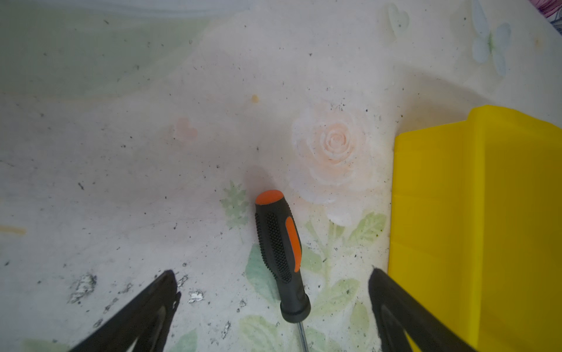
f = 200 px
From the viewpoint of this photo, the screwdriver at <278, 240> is 14 centimetres away.
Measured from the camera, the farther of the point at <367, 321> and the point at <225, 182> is the point at <367, 321>.
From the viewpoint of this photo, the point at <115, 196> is 13 centimetres away.
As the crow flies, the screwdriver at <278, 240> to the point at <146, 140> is 11 centimetres.
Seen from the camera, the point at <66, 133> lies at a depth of 12 centimetres.
